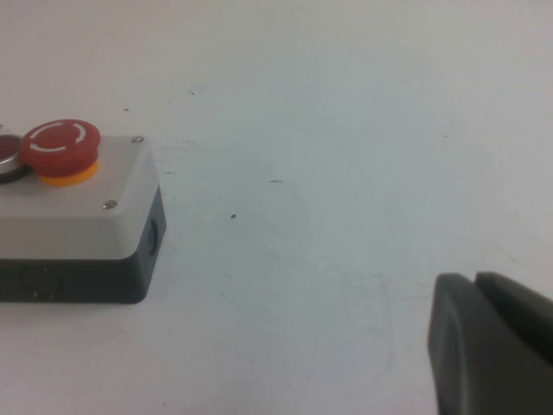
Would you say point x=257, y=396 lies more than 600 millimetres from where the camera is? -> no
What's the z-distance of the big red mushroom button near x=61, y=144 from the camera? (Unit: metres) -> Roughly 0.260 metres from the viewpoint.
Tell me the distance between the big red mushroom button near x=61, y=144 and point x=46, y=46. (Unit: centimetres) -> 39.0 centimetres
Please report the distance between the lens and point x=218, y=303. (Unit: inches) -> Looks like 11.6 inches.
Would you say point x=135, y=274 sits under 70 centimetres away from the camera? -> yes
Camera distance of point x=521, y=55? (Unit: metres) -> Close to 0.526 metres.
